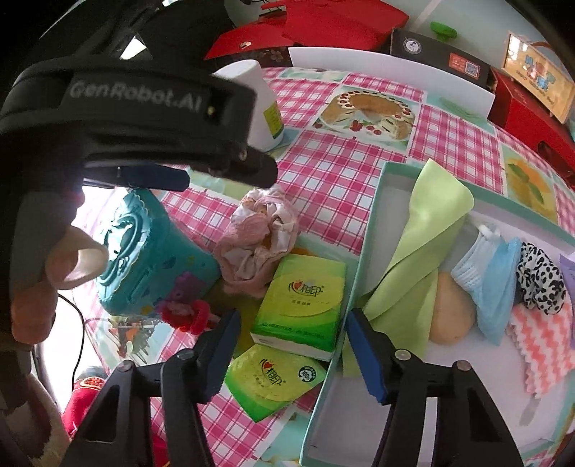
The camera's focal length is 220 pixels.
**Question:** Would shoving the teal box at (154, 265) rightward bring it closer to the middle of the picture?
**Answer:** Yes.

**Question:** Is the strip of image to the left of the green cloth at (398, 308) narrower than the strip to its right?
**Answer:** No.

